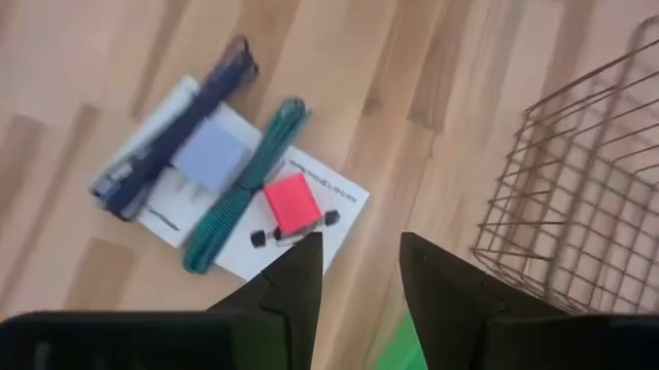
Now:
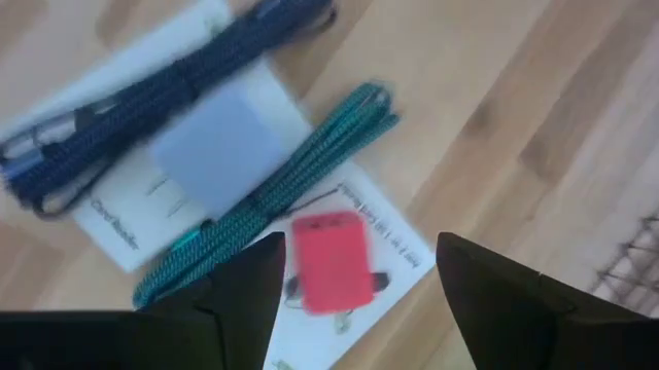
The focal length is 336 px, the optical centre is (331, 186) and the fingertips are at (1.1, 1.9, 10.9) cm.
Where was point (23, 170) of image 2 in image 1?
[109, 197]
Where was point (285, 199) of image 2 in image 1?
[258, 179]
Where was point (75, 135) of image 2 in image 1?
[132, 173]
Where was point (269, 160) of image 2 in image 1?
[242, 159]
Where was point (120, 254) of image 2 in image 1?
[170, 237]
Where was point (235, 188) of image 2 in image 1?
[227, 179]
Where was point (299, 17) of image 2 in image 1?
[238, 74]
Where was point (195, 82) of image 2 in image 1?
[186, 130]
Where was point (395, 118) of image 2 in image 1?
[310, 114]
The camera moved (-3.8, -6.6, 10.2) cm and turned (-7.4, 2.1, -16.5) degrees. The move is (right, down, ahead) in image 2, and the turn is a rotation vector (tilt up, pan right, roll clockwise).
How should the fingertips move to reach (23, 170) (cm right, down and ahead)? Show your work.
Match in image 1: (109, 197)
Lens distortion: small
Without the rotation = (109, 197) rotated by (7.4, -2.1, 16.5) degrees = (100, 86)
Shift in y = 86 - 170 = -84 px
Pixels from centre = 86 - 186 = -100 px
Depth = (focal length * move down - pixels from centre * move ahead) / shift = (336 * (-6.6) - (-100) * 10.2) / (-84) = (-2217.6 - (-1020)) / (-84) = -1197.6 / (-84) = 14.3 cm
Right of the camera ~ -13.3 cm
Down from the camera ~ -0.7 cm
From the fingertips = (right, down, depth) - fingertips = (-13.3, -0.7, 14.3) - (1.1, 1.9, 10.9) = (-14.4, -2.6, 3.4) cm
Between the fingers? no
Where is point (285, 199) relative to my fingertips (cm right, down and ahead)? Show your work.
Match in image 1: (258, 179)
Lens distortion: small
Without the rotation = (258, 179) rotated by (7.4, -2.1, 16.5) degrees = (255, 113)
Shift in y = 113 - 199 = -86 px
Pixels from centre = 113 - 186 = -73 px
Depth = (focal length * move down - pixels from centre * move ahead) / shift = (336 * (-6.6) - (-73) * 10.2) / (-86) = (-2217.6 - (-744.6)) / (-86) = -1473 / (-86) = 17.1 cm
Right of the camera = (x - centre x) * depth / focal length = (285 - 331) * 17.1 / 336 = -2.3 cm
Down from the camera = (y - centre y) * depth / focal length = (199 - 186) * 17.1 / 336 = 0.7 cm
From the fingertips = (right, down, depth) - fingertips = (-2.3, 0.7, 17.1) - (1.1, 1.9, 10.9) = (-3.4, -1.2, 6.2) cm
Between the fingers? no
